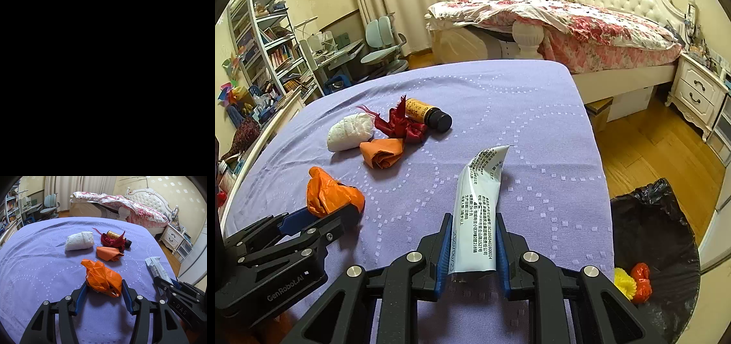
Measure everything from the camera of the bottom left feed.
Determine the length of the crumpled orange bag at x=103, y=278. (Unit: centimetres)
5.8 cm

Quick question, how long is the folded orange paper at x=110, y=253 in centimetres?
5.5 cm

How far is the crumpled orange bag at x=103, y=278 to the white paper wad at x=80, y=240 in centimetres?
9.7 cm

